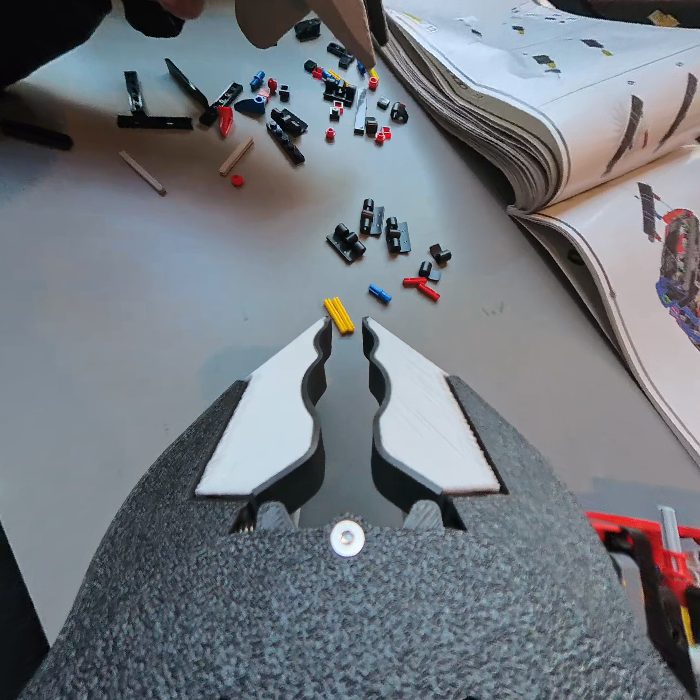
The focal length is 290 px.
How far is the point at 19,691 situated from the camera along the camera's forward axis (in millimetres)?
114

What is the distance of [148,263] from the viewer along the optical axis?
0.578 ft

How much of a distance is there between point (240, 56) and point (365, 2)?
0.434 feet

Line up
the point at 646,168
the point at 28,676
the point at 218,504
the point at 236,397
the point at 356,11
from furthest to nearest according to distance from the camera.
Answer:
the point at 646,168, the point at 356,11, the point at 28,676, the point at 236,397, the point at 218,504

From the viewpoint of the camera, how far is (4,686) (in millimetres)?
111

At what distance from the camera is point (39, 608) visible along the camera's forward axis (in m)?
0.124

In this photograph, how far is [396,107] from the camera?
232mm

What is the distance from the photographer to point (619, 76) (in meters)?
0.194

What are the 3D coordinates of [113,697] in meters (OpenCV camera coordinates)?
(-0.029, 0.043, 0.036)

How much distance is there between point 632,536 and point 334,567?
0.107m

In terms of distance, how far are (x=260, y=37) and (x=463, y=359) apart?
0.221 m

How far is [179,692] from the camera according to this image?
36 millimetres

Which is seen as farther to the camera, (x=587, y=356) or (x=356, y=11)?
(x=587, y=356)

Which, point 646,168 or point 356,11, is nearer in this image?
point 356,11

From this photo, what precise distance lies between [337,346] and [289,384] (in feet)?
0.279

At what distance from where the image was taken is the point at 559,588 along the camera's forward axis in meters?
0.049

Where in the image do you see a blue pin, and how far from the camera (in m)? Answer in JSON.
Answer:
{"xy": [379, 293], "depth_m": 0.184}

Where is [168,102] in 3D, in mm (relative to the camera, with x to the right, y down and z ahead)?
(-132, -181, 215)
